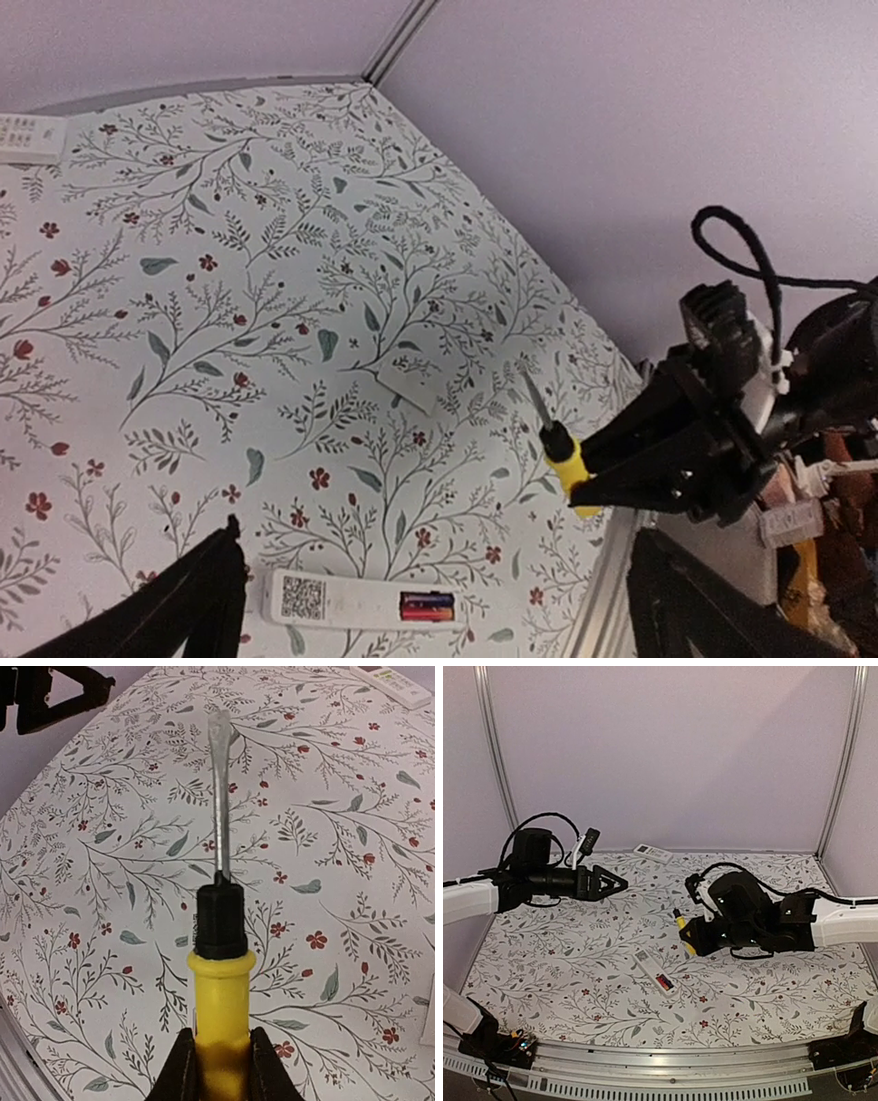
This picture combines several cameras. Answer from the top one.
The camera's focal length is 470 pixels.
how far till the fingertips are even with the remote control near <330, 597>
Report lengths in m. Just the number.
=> 0.094
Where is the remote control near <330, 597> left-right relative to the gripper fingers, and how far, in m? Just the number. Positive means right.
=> -0.067
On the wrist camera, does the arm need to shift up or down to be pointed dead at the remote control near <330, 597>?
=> down
